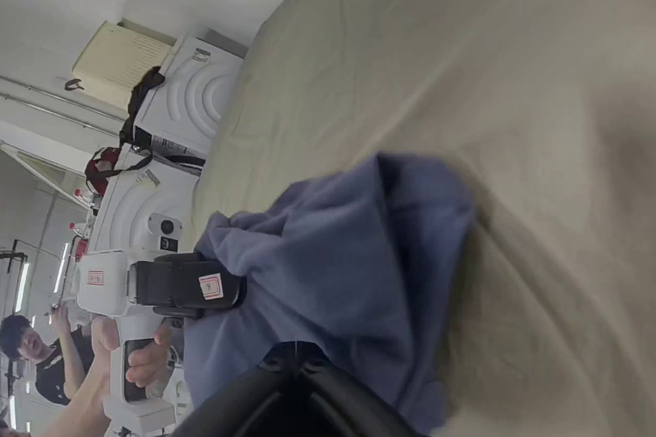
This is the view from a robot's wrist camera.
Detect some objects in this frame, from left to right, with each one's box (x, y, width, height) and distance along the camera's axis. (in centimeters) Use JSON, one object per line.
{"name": "white washing machine", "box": [74, 147, 124, 290], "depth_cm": 101.1}
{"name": "red bag", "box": [85, 147, 68, 49], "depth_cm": 95.1}
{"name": "black bag", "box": [119, 66, 85, 102], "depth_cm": 109.4}
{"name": "white washing machine", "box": [134, 36, 109, 122], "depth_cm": 113.0}

